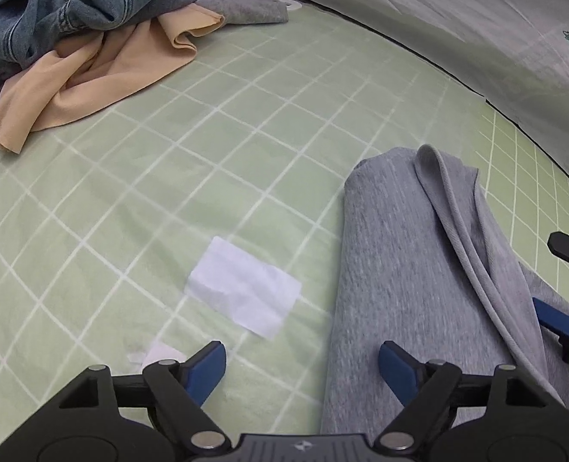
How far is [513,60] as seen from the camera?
28.4 cm

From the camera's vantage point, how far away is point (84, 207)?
0.184 metres

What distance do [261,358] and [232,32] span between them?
0.329 metres

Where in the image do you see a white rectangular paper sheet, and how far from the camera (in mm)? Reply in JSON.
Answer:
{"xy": [245, 288], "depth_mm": 177}

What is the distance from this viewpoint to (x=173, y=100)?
24.0 centimetres

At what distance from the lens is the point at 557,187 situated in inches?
12.25

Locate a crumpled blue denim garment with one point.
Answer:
(67, 7)

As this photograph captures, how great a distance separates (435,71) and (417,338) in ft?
1.179

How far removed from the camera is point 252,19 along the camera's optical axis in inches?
12.32

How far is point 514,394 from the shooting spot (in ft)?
0.228

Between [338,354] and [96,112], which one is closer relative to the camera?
[338,354]

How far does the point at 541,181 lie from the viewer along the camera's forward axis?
304 mm

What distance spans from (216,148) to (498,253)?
218 millimetres

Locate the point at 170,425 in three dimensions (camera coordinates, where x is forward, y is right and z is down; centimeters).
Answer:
(6.2, -2.7, 4.4)

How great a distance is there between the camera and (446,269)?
18.4cm

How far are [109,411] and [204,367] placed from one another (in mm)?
57

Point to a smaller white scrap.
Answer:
[159,354]

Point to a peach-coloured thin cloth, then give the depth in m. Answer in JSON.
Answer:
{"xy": [88, 76], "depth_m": 0.230}

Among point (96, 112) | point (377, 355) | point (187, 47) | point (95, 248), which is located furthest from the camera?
point (187, 47)

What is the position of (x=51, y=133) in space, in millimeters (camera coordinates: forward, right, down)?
(208, -193, -89)

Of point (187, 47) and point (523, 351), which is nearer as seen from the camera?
point (523, 351)
